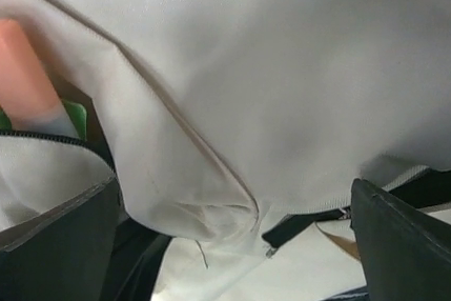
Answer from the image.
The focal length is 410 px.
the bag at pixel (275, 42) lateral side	Right
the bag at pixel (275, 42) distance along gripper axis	28 mm
